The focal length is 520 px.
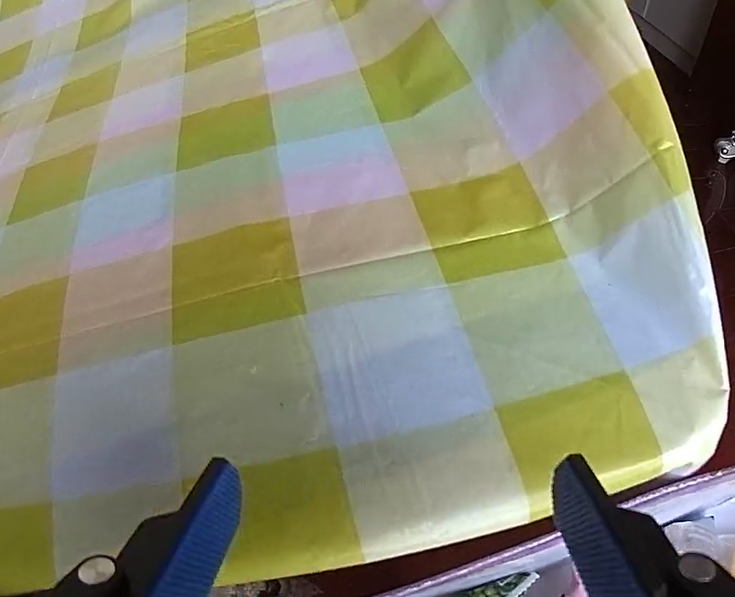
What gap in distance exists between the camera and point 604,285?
206mm

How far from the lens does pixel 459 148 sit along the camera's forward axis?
252mm

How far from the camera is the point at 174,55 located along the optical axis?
341 mm

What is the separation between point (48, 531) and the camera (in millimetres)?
154

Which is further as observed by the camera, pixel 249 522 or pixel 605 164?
pixel 605 164

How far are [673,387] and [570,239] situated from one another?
0.261 feet

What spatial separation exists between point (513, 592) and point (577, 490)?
0.169 m

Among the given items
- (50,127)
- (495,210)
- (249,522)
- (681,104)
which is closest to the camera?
(249,522)

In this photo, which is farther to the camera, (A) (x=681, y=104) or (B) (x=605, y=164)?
(A) (x=681, y=104)

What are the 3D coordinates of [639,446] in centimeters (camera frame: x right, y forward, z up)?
(9.9, 16.6, -5.3)

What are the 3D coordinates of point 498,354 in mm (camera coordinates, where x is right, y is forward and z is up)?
(49, 190, -21)

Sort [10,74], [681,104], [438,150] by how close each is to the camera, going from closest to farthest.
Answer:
[438,150], [10,74], [681,104]

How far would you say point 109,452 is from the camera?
17.3 centimetres

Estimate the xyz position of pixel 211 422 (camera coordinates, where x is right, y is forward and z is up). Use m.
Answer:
(-0.057, 0.179, -0.044)

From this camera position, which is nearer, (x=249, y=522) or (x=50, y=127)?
(x=249, y=522)

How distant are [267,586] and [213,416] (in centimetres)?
7.8

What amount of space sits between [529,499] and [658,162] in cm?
14.5

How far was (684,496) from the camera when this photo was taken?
7.26 inches

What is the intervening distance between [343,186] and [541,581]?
22.8 cm

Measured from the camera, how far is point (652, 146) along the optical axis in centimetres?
18.8

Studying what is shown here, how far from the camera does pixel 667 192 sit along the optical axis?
186mm

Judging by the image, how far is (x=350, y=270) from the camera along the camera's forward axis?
0.217 meters

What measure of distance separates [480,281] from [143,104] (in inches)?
10.01
